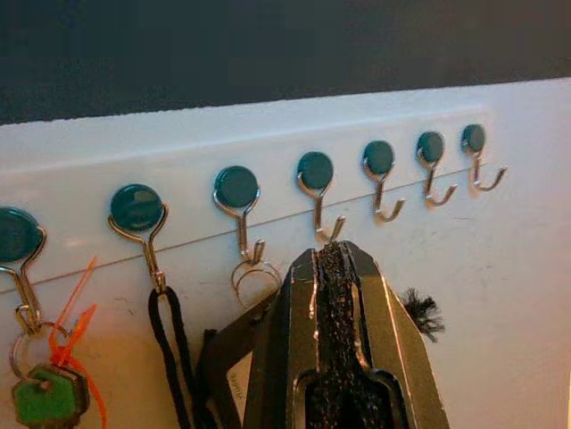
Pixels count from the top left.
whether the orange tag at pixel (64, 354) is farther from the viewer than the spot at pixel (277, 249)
nope
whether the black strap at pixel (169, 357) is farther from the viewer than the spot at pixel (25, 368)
yep
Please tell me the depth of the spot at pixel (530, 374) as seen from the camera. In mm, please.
Around 333 millimetres.
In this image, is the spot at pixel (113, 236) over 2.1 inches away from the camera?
yep
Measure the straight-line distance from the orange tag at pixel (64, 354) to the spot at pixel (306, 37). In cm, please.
Estimated: 16.7 centimetres.
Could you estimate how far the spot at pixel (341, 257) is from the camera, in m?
That's 0.091 metres.
